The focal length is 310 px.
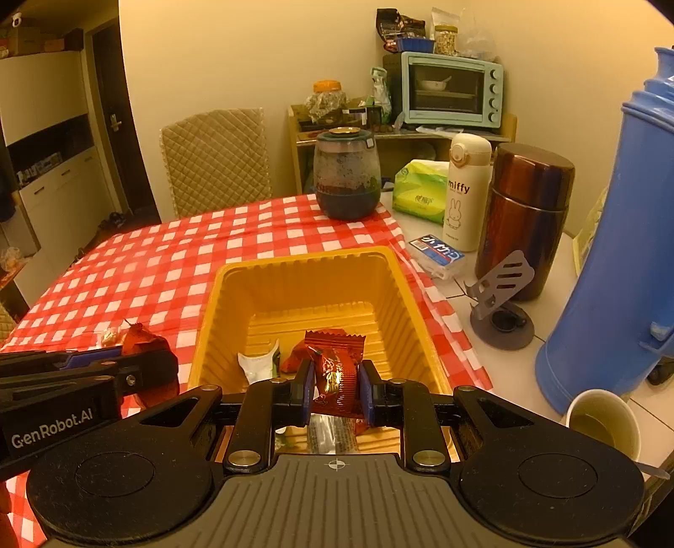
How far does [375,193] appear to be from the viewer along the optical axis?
1.823ft

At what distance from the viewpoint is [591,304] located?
21.0cm

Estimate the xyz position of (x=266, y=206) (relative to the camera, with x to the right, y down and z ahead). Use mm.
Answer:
(-152, -185, 663)

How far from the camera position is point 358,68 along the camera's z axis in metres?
1.133

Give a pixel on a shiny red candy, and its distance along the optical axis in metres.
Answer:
(335,371), 0.134 metres

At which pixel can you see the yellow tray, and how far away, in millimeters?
(210,303), 320 millimeters

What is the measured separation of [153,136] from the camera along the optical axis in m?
1.163

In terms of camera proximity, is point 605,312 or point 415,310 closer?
point 605,312

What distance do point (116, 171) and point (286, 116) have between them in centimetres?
244.8

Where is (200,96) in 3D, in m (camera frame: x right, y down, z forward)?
(-0.599, -0.859, 1.105)

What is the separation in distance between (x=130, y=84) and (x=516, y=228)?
5.227 ft

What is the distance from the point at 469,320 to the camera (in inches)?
14.51

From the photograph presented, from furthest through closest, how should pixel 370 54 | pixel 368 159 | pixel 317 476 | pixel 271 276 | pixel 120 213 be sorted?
pixel 120 213 → pixel 370 54 → pixel 368 159 → pixel 271 276 → pixel 317 476

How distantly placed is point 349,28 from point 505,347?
1.397 m

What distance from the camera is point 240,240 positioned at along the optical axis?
54.7cm

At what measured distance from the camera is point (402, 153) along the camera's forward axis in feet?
4.133

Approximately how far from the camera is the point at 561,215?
0.304 meters

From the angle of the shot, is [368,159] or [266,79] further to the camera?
[266,79]

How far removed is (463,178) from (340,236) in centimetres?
22.9
